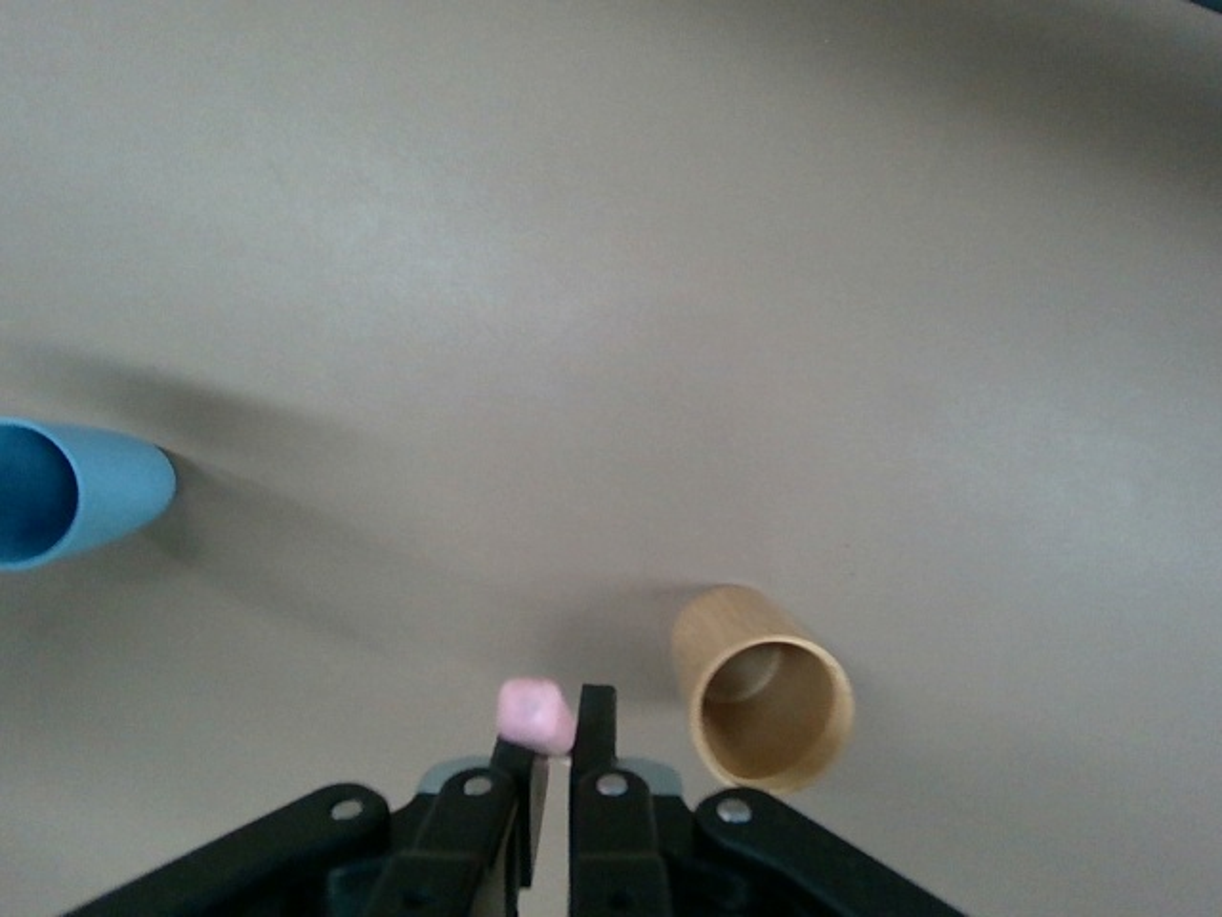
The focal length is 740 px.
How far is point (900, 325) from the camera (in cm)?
47.9
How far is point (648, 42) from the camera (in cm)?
47.1
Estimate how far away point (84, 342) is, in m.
0.478
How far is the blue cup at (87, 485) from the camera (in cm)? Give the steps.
Real size ~ 6.9 cm
Edge pixels: (87, 428), (87, 549)
Size in the image = 549 - 428 = 121 px
Distance from the camera = focal length * real size / size in the image = 740 * 6.9 / 121 = 42.2 cm
